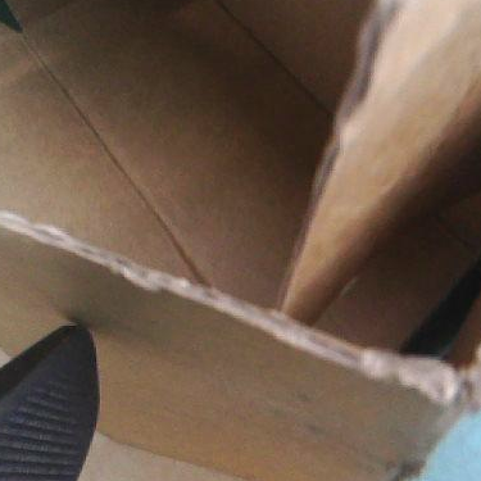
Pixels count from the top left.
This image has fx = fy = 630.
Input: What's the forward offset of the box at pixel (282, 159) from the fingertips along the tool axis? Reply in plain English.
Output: 0.184 m along the approach axis.
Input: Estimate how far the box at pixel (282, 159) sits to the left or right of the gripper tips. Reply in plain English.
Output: Should be 0.007 m left.
